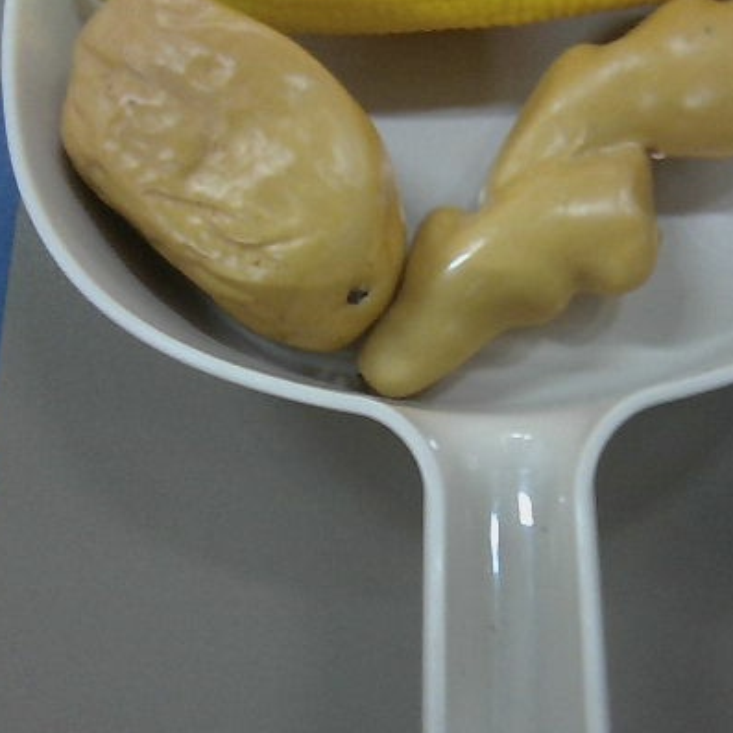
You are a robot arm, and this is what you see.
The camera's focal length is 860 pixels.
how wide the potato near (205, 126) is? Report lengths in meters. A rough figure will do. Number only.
0.05
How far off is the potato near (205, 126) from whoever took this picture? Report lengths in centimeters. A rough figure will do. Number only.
17
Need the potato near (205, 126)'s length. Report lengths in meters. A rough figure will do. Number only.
0.08
